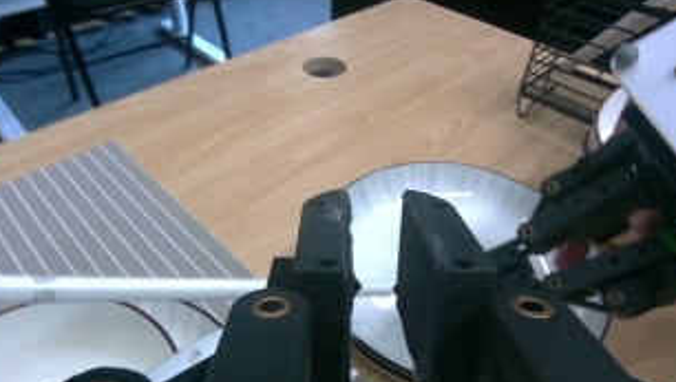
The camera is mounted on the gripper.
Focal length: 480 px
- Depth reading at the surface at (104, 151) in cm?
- 41.8 centimetres
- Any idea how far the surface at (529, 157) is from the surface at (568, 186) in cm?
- 24.0 centimetres
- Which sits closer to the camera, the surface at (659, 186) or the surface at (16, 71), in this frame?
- the surface at (659, 186)
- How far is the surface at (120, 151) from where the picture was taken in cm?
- 41.9 centimetres
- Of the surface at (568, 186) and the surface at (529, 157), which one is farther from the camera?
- the surface at (529, 157)
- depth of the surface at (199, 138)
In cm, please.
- 43.9 centimetres
